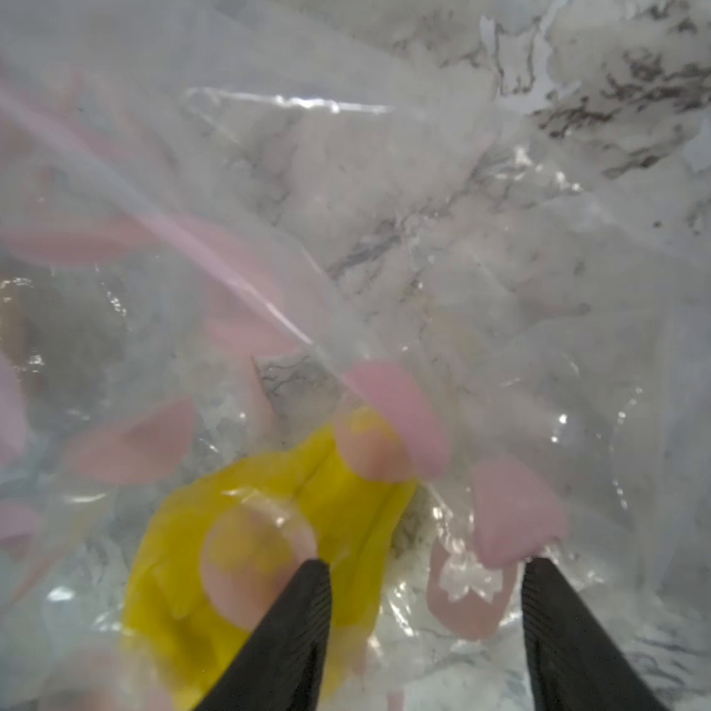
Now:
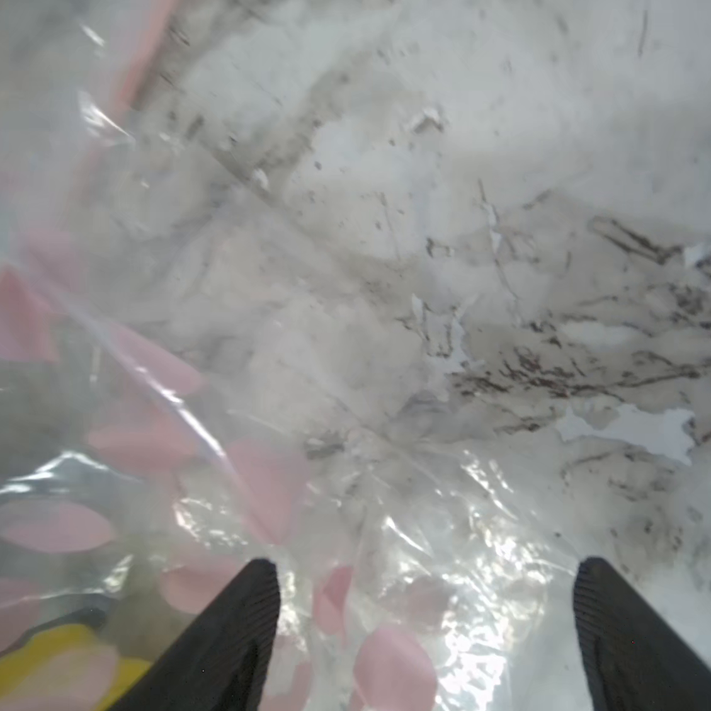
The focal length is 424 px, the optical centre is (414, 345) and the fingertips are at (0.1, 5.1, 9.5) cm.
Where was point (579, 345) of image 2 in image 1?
out of view
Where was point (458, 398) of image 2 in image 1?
[544, 143]
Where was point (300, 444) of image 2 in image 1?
[352, 245]
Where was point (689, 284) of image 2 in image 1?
out of view
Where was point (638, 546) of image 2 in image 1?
out of view
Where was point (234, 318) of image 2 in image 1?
[275, 112]
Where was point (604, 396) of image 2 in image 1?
out of view
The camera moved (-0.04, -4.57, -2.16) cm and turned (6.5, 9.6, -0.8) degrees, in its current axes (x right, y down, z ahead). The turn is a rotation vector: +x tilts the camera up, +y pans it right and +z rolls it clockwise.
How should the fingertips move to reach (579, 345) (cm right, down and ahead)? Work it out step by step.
In image 1: out of view, so can't triangulate
Depth by eye ≈ 11.4 cm
Right of the camera = (x − centre x) × depth ÷ focal length = (579 − 414) × 11.4 ÷ 424 = 4.4 cm
Down from the camera = (y − centre y) × depth ÷ focal length = (345 − 345) × 11.4 ÷ 424 = 0.0 cm
From the fingertips = (right, down, depth) − fingertips = (4.4, 0.0, 11.4) − (0.1, 5.1, 9.5) = (4.3, -5.1, 1.9) cm
Between the fingers? no
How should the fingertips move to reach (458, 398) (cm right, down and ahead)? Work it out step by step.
In image 1: (544, 143)
Lens distortion: small
Without the rotation = (544, 143) rotated by (-6.5, -9.6, 0.8) degrees = (468, 206)
Parallax in y = 206 − 398 = -192 px
Pixels from centre = 206 − 345 = -139 px
Depth = (focal length × move down − pixels from centre × move ahead) ÷ parallax = (424 × (-4.57) − (-139) × (-2.16)) ÷ (-192) = (-1937.68 − 300.24) ÷ (-192) = -2237.92 ÷ (-192) = 11.7 cm
Right of the camera = (x − centre x) × depth ÷ focal length = (458 − 414) × 11.7 ÷ 424 = 1.2 cm
Down from the camera = (y − centre y) × depth ÷ focal length = (398 − 345) × 11.7 ÷ 424 = 1.5 cm
From the fingertips = (right, down, depth) − fingertips = (1.2, 1.5, 11.7) − (0.1, 5.1, 9.5) = (1.1, -3.6, 2.2) cm
Between the fingers? no
